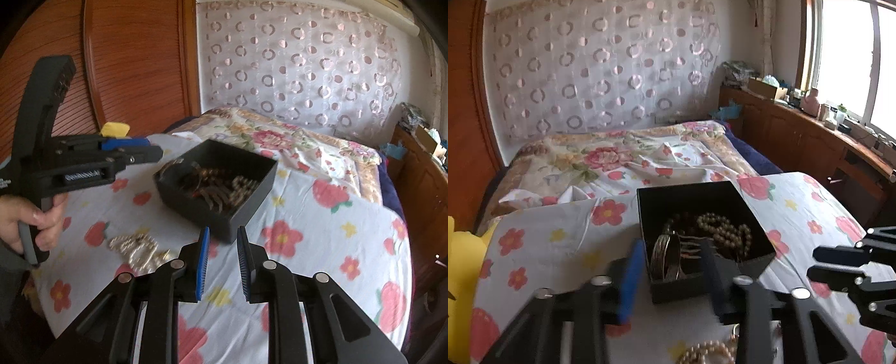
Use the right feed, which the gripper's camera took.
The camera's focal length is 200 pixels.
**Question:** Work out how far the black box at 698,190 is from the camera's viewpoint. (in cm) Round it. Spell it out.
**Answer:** twenty-six centimetres

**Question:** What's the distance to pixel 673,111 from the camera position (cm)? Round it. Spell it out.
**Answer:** two hundred one centimetres

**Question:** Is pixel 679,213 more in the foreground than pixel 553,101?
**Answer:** yes

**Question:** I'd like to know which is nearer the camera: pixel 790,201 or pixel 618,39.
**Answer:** pixel 790,201

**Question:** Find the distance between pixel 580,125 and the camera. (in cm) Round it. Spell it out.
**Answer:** one hundred seventy-six centimetres

